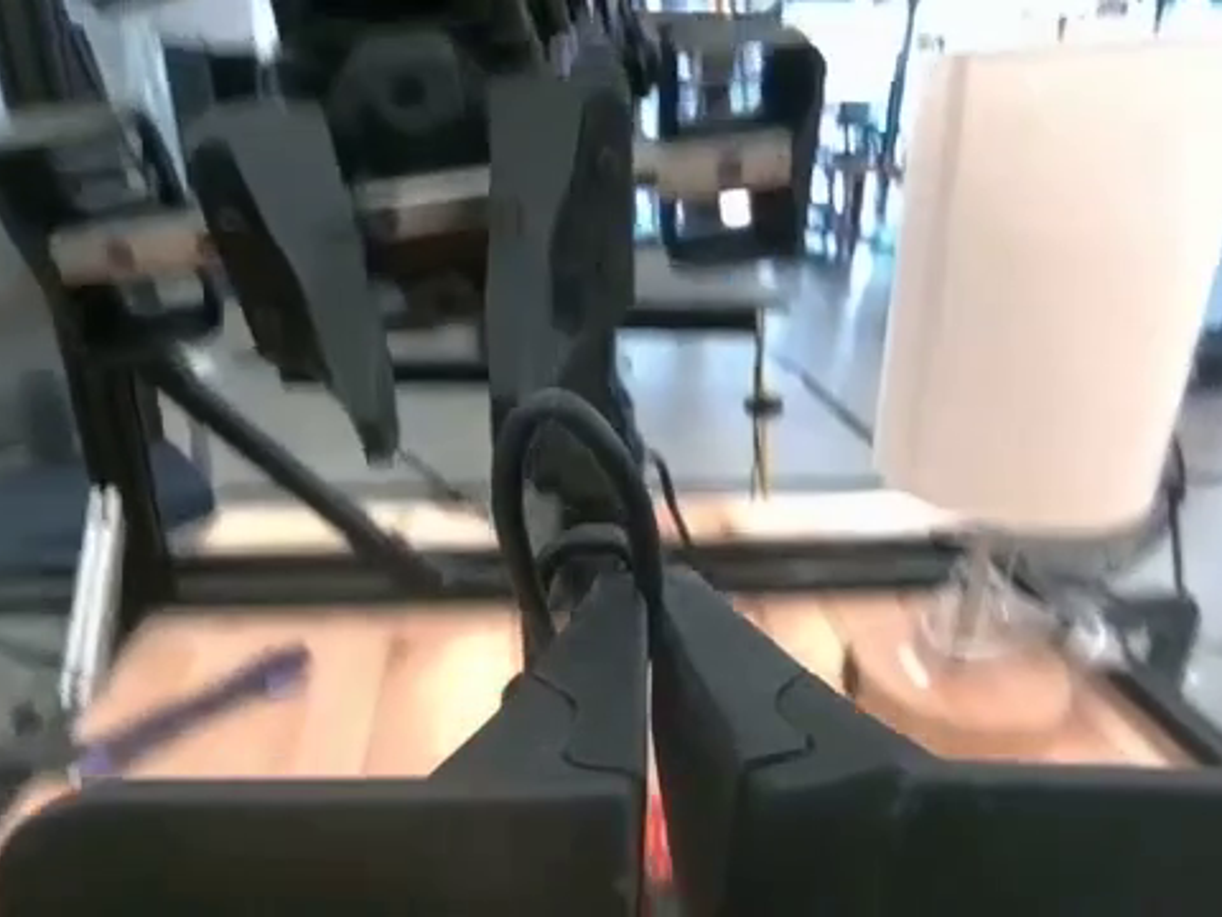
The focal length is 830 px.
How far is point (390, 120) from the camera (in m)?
0.186
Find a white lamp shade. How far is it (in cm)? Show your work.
Location: (1083, 138)
Endpoints: (905, 215), (1204, 309)
Span in the image = sqrt((1204 - 905)^2 + (309 - 215)^2) = 313 px
True span ≈ 15.2 cm
Distance from the camera = focal length * true span / span in the image = 830 * 15.2 / 313 = 40.3 cm
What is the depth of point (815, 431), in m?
3.459
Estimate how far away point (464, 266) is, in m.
0.207
